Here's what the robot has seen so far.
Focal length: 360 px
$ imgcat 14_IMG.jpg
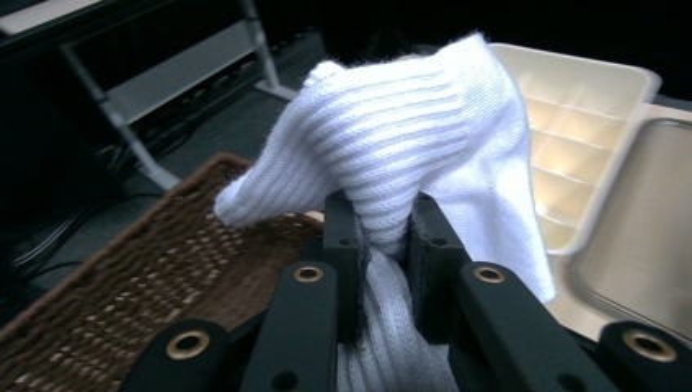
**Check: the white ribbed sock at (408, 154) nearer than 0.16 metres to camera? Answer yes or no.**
Yes.

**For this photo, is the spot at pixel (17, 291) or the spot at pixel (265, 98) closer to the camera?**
It's the spot at pixel (17, 291).

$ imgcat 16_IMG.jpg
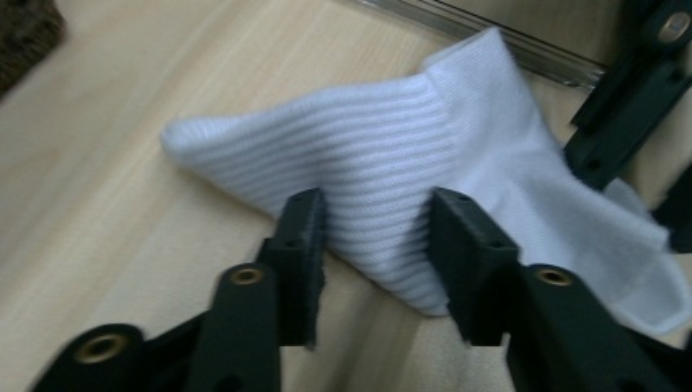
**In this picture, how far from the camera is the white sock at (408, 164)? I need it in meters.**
0.09 metres.

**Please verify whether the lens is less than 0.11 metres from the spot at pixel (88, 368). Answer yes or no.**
Yes.

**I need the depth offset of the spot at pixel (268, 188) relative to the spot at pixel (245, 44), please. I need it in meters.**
Depth difference is -0.06 metres.

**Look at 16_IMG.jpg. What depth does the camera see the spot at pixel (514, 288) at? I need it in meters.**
About 0.06 metres from the camera.

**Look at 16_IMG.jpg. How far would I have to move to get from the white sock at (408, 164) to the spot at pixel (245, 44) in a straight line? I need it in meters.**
Around 0.10 metres, point to point.

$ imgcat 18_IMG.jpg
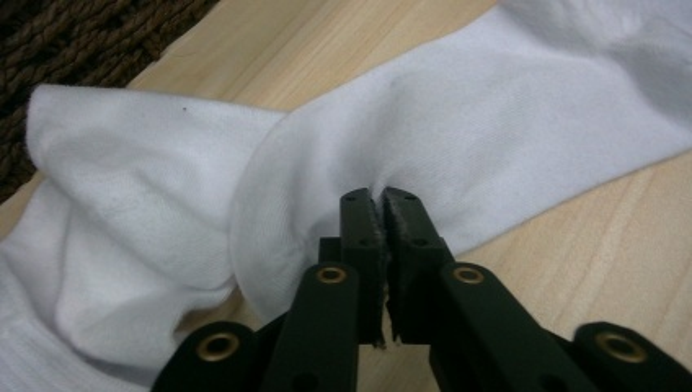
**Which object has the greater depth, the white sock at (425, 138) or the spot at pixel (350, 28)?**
The spot at pixel (350, 28) is the more distant one.

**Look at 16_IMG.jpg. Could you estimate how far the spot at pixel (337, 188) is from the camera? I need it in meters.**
The spot at pixel (337, 188) sits about 0.09 metres away.

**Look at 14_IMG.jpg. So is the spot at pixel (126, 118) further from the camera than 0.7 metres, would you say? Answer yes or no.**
Yes.

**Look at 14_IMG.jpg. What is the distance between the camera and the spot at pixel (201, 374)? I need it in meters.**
Approximately 0.05 metres.

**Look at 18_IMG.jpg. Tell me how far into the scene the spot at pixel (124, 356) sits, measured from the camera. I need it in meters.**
About 0.08 metres.

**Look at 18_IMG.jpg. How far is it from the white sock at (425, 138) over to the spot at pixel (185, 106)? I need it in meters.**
Estimated: 0.08 metres.

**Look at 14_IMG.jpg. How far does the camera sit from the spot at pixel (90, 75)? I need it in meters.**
It's roughly 1.31 metres from the lens.

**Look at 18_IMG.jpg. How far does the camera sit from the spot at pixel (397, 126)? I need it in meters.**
0.12 metres.

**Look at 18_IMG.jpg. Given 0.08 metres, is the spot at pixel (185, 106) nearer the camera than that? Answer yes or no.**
No.

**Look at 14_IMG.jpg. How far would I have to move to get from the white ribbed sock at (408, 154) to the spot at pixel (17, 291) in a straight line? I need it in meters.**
That's roughly 1.60 metres.

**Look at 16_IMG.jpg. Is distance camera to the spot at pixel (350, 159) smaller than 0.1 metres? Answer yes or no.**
Yes.

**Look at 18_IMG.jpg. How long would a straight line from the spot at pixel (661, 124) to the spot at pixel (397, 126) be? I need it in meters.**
I get 0.08 metres.

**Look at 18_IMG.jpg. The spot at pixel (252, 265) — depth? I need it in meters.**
Close to 0.09 metres.

